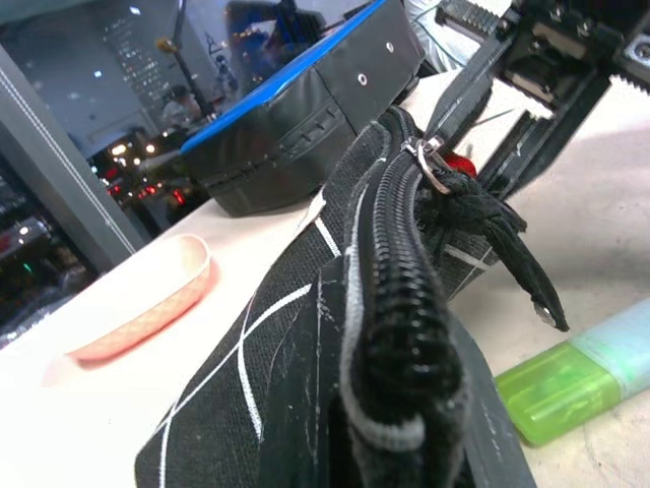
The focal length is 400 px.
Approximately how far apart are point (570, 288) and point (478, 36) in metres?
0.122

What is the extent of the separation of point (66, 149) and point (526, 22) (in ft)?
2.572

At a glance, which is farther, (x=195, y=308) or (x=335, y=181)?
(x=195, y=308)

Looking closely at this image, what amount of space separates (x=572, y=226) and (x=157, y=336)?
0.311 meters

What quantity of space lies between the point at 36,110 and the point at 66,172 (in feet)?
0.359

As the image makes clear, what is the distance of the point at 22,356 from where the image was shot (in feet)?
1.351

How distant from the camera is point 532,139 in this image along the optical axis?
0.472 feet

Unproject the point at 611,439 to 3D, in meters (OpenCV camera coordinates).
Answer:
(0.094, 0.063, 0.130)

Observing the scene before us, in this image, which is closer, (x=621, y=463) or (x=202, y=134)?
(x=621, y=463)

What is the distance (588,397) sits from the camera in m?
0.141

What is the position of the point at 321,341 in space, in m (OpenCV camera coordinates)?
(-0.001, 0.016, 0.068)

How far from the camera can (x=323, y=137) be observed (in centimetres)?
40.6

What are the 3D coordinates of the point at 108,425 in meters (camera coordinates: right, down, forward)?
(-0.138, 0.114, 0.253)

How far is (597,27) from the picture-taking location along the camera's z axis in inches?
5.15

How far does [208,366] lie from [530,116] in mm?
149

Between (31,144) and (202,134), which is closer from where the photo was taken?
(202,134)

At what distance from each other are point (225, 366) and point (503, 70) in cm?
14.5

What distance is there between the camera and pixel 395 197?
8.1cm

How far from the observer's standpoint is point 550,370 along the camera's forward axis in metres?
0.153

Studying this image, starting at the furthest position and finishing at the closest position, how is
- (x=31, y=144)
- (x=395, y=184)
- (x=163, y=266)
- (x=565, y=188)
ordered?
(x=31, y=144), (x=163, y=266), (x=565, y=188), (x=395, y=184)

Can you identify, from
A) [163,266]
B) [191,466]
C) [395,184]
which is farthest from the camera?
[163,266]

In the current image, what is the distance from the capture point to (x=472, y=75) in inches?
5.54

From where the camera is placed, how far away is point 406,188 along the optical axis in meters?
0.086
